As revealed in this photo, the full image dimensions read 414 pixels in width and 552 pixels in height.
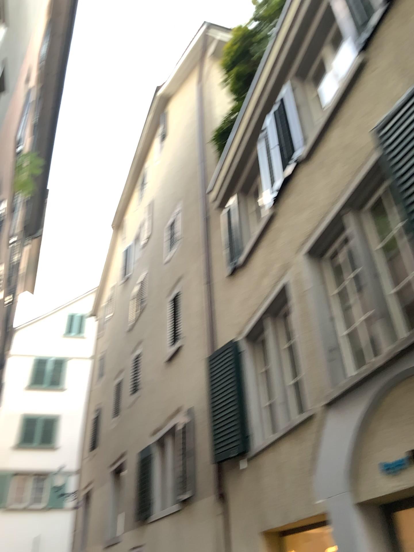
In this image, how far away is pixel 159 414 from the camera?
13.4 feet

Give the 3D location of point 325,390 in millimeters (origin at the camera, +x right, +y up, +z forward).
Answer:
(1133, -1113, 4449)

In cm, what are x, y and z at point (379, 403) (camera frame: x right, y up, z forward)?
(134, -101, 362)

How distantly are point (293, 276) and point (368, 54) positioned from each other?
2.29 m

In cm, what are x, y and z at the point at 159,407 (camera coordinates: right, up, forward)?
(-44, -120, 417)

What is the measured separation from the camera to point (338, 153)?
4703mm

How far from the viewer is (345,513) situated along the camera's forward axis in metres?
3.87

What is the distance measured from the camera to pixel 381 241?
4.07 m

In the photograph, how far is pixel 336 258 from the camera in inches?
185

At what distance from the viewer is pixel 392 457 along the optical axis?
3.37 metres

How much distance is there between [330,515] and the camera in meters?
4.10

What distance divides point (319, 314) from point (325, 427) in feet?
3.57

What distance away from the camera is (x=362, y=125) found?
430 cm

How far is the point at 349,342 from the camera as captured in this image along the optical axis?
4371 mm
